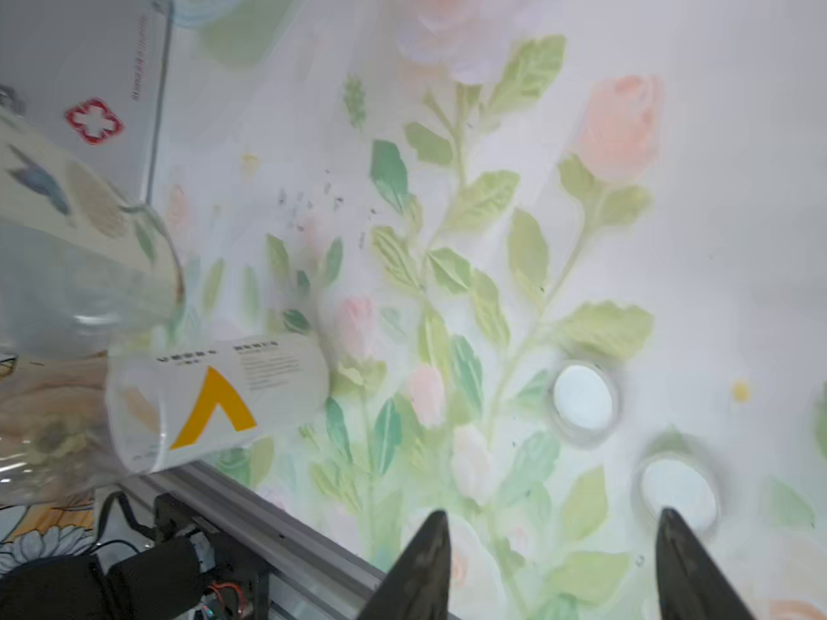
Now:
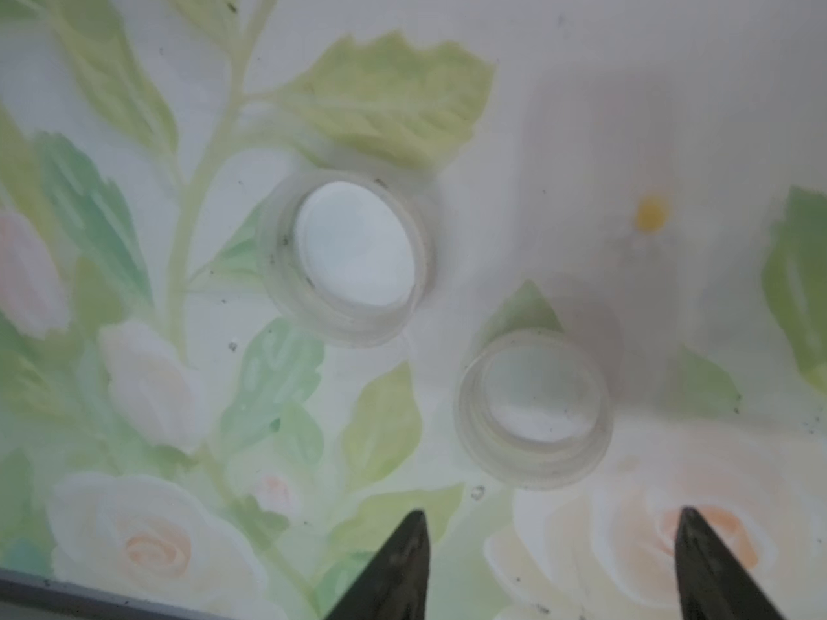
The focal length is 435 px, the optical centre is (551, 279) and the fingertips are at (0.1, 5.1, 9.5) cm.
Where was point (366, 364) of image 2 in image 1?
[581, 462]
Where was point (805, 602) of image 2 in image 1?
out of view
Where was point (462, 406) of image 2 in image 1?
[632, 496]
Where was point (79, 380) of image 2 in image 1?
[438, 453]
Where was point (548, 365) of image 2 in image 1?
[683, 476]
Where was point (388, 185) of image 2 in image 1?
[601, 367]
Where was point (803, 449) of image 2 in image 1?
out of view
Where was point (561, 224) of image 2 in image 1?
[690, 393]
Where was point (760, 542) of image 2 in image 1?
out of view
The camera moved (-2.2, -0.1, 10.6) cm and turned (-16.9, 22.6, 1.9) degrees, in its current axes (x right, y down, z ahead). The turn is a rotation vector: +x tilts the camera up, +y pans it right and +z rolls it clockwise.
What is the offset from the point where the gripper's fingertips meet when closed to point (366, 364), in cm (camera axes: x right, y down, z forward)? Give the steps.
In image 1: (581, 462)
Lens distortion: small, but non-square pixels can throw off triangulation
Depth by eye ≈ 12.7 cm
Right of the camera ≈ -5.4 cm
Down from the camera ≈ 2.3 cm
From the fingertips = (right, down, depth) - fingertips = (-5.4, 2.3, 12.7) - (0.1, 5.1, 9.5) = (-5.5, -2.8, 3.2) cm
Between the fingers? no
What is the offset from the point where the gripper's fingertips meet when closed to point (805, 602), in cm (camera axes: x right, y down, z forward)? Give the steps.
In image 1: out of view, so can't triangulate
Depth by eye ≈ 13.4 cm
Right of the camera ≈ 7.9 cm
Down from the camera ≈ 9.3 cm
From the fingertips = (right, down, depth) - fingertips = (7.9, 9.3, 13.4) - (0.1, 5.1, 9.5) = (7.8, 4.2, 3.9) cm
Between the fingers? no
